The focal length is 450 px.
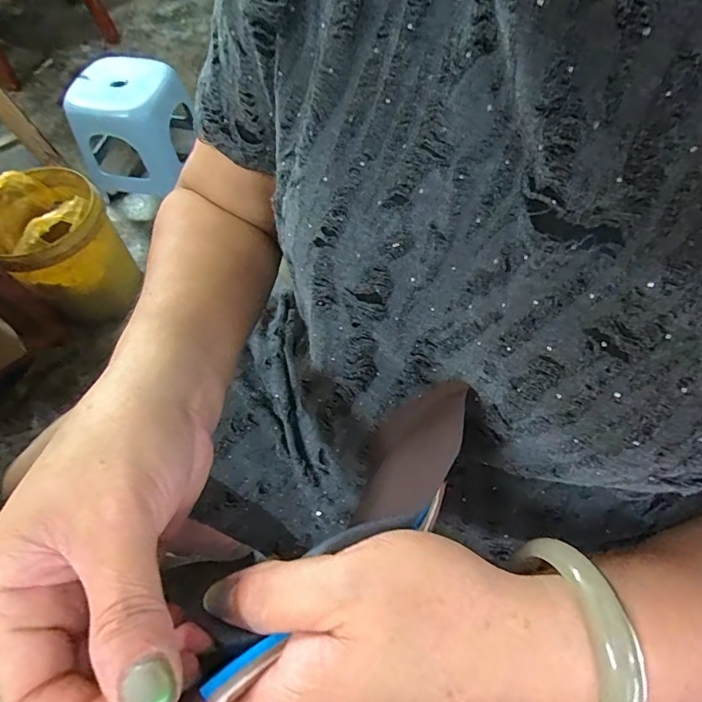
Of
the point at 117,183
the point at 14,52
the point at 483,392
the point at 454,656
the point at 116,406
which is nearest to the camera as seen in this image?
the point at 454,656

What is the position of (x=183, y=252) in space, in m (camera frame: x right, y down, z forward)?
(-0.105, -0.062, 0.284)

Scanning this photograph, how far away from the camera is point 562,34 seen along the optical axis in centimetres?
13.2

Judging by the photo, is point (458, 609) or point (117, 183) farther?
point (117, 183)

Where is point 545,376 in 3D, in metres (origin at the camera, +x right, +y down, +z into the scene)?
(0.078, 0.010, 0.182)

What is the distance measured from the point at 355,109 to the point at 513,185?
0.075 m

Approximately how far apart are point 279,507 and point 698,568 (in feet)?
1.141

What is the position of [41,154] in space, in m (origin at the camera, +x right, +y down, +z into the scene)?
(-0.873, -0.553, 1.277)

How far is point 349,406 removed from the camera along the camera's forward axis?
29.0 cm

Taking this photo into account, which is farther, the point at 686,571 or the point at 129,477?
the point at 686,571

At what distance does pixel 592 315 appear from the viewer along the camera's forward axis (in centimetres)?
16.5

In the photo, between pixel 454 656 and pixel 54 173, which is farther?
pixel 54 173

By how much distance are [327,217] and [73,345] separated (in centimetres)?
119.4

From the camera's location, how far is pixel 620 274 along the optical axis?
0.515 feet

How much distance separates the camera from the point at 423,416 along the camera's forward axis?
0.869 ft

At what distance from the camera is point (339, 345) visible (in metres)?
0.262

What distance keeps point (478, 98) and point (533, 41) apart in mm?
32

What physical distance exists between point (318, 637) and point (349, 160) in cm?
18.6

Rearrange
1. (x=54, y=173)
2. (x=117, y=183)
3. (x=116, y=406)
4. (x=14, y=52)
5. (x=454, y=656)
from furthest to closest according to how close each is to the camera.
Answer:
1. (x=14, y=52)
2. (x=117, y=183)
3. (x=54, y=173)
4. (x=116, y=406)
5. (x=454, y=656)

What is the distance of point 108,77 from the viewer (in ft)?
4.018

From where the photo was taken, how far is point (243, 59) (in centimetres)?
23.8

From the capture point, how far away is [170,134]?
1.254 meters

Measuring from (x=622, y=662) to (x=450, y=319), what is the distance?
0.145 meters
